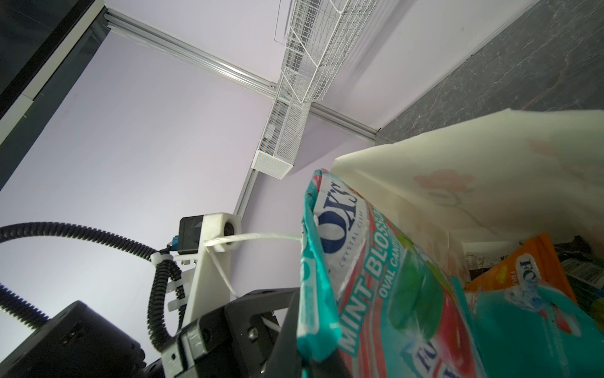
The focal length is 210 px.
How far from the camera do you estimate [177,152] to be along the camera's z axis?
0.63 m

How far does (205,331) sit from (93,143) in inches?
27.90

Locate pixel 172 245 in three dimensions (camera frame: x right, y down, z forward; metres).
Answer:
(-0.124, 0.056, 0.197)

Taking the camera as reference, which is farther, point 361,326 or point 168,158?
point 168,158

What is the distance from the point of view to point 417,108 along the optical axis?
1.937 ft

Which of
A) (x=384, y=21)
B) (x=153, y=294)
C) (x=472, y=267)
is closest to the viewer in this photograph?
(x=153, y=294)

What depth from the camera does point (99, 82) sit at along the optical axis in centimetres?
62.2

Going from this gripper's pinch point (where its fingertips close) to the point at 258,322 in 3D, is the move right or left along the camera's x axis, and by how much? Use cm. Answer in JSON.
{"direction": "left", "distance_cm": 3.4}

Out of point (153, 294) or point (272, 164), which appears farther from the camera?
point (272, 164)

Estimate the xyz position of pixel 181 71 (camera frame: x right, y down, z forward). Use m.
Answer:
(-0.403, -0.337, 0.691)

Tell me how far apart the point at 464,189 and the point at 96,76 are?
919 millimetres

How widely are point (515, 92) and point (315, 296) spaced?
1.546ft

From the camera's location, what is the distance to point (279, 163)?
1.839 ft

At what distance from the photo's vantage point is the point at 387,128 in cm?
72.2

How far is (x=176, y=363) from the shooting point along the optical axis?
0.13m

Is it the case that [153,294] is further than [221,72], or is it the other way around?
[221,72]

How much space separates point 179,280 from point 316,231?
0.16 metres

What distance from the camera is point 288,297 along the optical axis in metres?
0.15

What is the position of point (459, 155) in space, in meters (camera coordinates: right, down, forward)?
(0.093, -0.015, 0.127)

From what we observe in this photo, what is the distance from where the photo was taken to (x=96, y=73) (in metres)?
0.63

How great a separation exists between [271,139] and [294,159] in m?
0.16

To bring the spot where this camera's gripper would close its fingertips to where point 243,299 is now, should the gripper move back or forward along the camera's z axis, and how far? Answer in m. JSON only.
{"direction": "forward", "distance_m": 0.069}

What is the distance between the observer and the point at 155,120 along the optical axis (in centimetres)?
63.6

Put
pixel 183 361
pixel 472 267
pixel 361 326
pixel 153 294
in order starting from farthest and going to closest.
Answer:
pixel 472 267, pixel 153 294, pixel 183 361, pixel 361 326

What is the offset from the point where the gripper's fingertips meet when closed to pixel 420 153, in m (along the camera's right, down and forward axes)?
(0.075, -0.067, 0.041)

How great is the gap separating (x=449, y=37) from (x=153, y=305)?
661 millimetres

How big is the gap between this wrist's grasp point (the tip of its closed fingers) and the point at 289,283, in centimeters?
58.1
